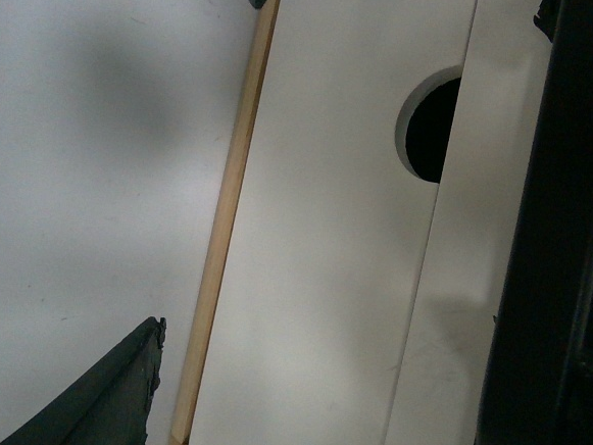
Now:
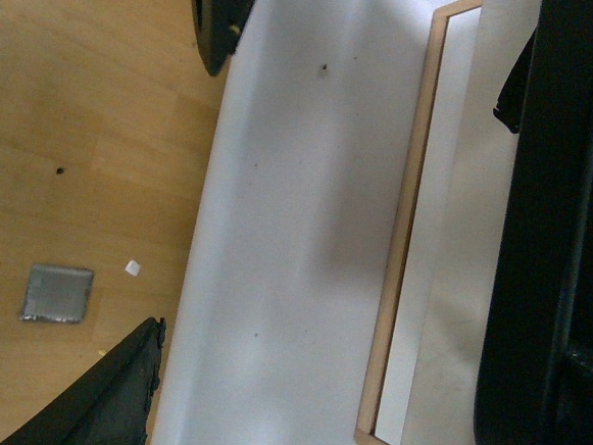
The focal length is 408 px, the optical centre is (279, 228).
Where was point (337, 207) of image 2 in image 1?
[109, 108]
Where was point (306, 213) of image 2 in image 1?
[38, 111]
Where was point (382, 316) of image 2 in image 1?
[206, 279]
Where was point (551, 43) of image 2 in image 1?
on the gripper
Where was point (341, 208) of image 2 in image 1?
[118, 110]
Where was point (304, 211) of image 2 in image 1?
[33, 107]
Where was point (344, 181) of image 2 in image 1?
[123, 66]
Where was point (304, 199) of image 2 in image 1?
[31, 86]
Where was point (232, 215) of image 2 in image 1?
out of view
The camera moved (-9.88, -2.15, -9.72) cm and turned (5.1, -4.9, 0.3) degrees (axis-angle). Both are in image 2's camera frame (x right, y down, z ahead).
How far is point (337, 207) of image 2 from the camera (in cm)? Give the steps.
Same point in image 1: (109, 108)
Lens distortion: small
Corrected for the turn = (109, 108) rotated by (-5.1, 4.9, -0.3) degrees = (151, 150)
Shift in x = 151 - 337 = -186 px
Pixels from centre = 151 - 279 = -128 px
Depth = (focal length * move right - pixels from centre * move ahead) / shift = (408 * (-9.88) - (-128) * (-9.72)) / (-186) = (-4031.04 - 1244.16) / (-186) = -5275.2 / (-186) = 28.4 cm
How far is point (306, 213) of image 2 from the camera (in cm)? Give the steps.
Same point in image 1: (38, 111)
Lens distortion: small
Corrected for the turn = (38, 111) rotated by (-5.1, 4.9, -0.3) degrees = (87, 155)
Shift in x = 87 - 306 = -219 px
Pixels from centre = 87 - 279 = -192 px
Depth = (focal length * move right - pixels from centre * move ahead) / shift = (408 * (-9.88) - (-192) * (-9.72)) / (-219) = (-4031.04 - 1866.24) / (-219) = -5897.28 / (-219) = 26.9 cm
